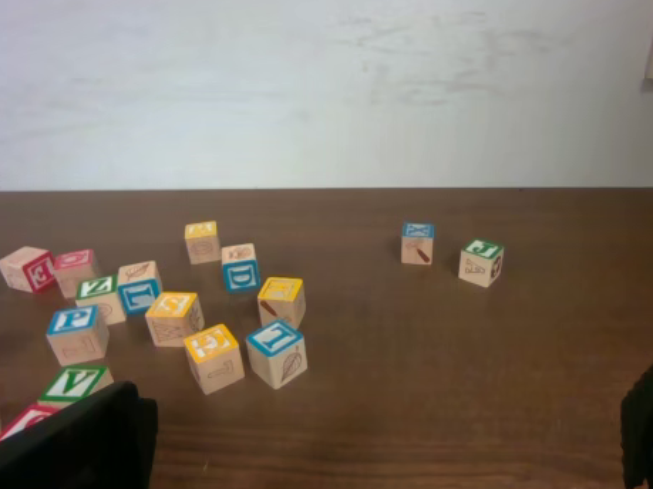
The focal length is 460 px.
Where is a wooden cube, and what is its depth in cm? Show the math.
Position in the image: (278, 357)
Endpoints: (262, 328), (294, 379)
Apparent size = √((294 - 262)² + (379 - 328)²) = 60 px
True size ≈ 4.2 cm
Depth = focal length × true size / apparent size = 460 × 4.2 / 60 = 32.2 cm
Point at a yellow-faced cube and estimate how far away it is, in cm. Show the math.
Position in the image: (215, 354)
Endpoints: (203, 331), (227, 386)
Apparent size = √((227 - 203)² + (386 - 331)²) = 60 px
True size ≈ 4.2 cm
Depth = focal length × true size / apparent size = 460 × 4.2 / 60 = 32.2 cm
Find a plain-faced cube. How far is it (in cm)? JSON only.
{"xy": [78, 329], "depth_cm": 33.7}
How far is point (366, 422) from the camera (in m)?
0.30
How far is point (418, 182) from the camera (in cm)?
63.2
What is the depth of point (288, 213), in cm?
56.8
